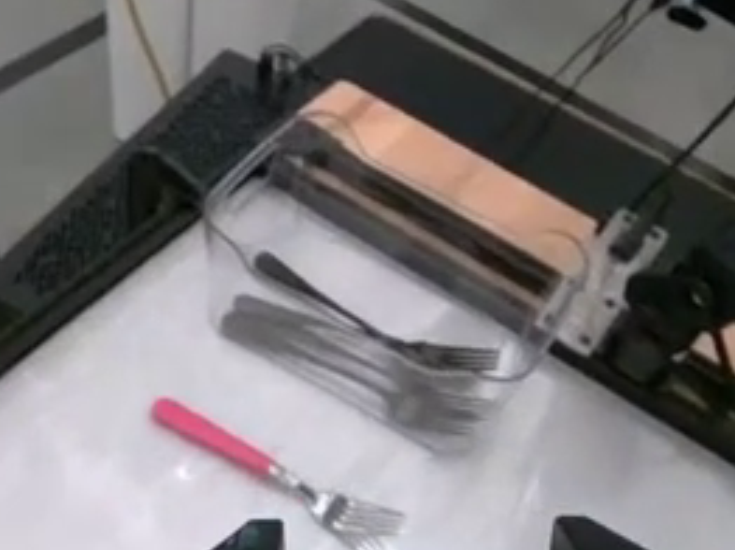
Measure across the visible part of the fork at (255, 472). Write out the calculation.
Actual span ≈ 17.4 cm
Edges: (161, 425), (384, 537)
Span in the image = sqrt((384 - 161)^2 + (537 - 425)^2) = 250 px
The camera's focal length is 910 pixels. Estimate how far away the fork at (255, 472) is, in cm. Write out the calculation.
Depth = focal length * actual span / span in the image = 910 * 17.4 / 250 = 63.3 cm
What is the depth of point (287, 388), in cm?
67.8
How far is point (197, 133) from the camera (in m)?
1.261
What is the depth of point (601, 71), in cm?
264.1
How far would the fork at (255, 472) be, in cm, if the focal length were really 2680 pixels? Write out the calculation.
Depth = focal length * actual span / span in the image = 2680 * 17.4 / 250 = 186.5 cm
